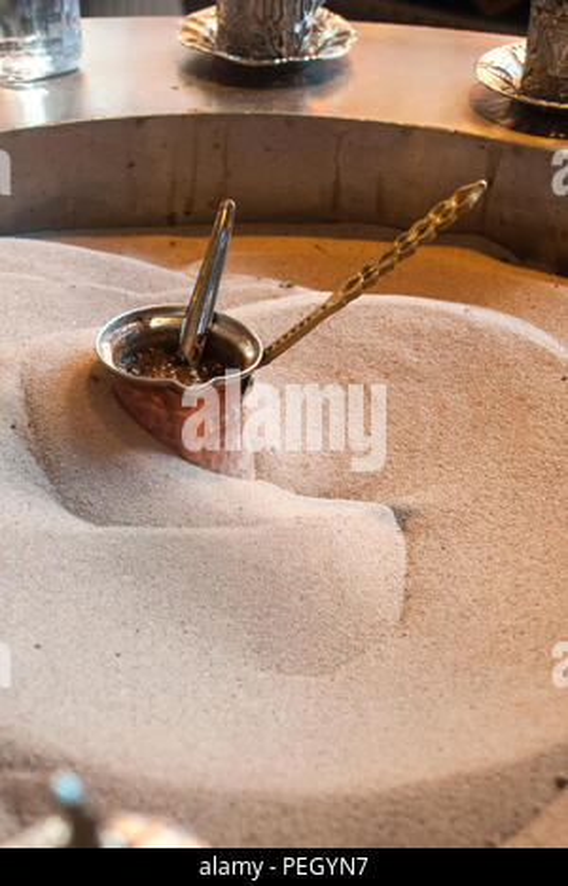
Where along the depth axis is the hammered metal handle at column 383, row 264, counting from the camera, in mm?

~653 mm

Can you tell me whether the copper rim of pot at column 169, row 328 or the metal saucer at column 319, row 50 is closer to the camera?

the copper rim of pot

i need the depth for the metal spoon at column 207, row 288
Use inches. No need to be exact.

~26 in

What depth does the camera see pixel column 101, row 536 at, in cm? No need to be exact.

~61 cm

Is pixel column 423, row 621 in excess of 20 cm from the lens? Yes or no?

yes

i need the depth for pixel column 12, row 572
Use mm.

~583 mm

